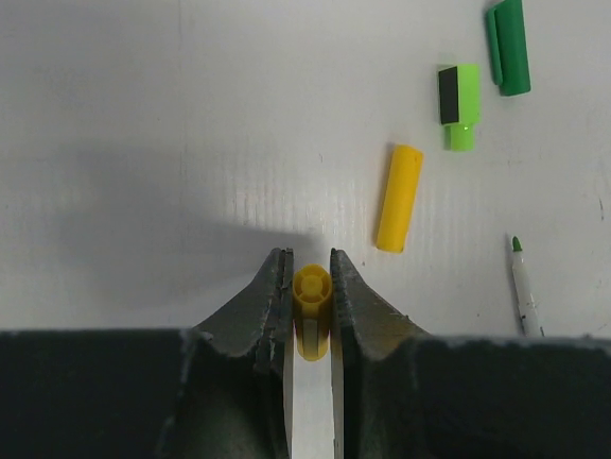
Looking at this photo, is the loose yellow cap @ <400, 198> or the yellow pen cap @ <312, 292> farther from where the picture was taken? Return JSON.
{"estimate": "loose yellow cap"}

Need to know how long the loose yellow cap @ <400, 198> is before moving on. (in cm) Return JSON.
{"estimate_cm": 4.1}

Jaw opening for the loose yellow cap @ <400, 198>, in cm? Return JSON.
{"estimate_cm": 1.1}

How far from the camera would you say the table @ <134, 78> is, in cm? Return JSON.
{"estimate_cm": 12.8}

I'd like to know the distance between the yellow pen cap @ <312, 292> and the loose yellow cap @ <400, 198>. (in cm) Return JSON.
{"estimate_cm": 6.3}

